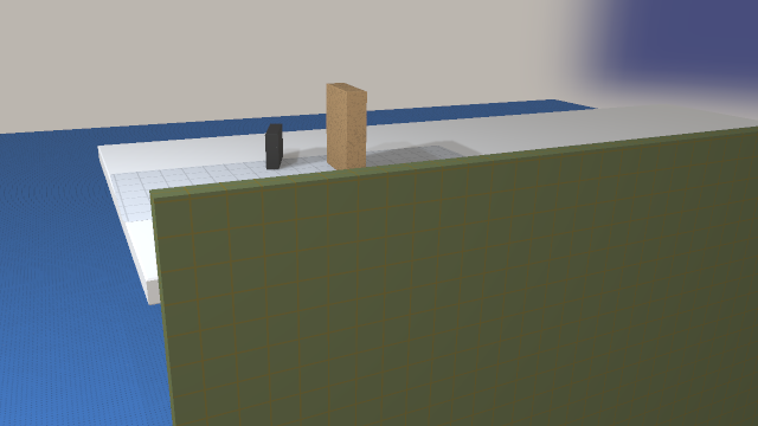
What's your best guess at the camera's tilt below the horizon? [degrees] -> 19
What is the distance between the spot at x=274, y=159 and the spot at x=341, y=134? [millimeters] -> 124
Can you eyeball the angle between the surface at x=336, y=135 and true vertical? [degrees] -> 0
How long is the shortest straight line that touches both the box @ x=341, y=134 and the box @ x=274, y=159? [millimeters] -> 78
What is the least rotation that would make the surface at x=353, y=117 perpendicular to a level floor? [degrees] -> 0
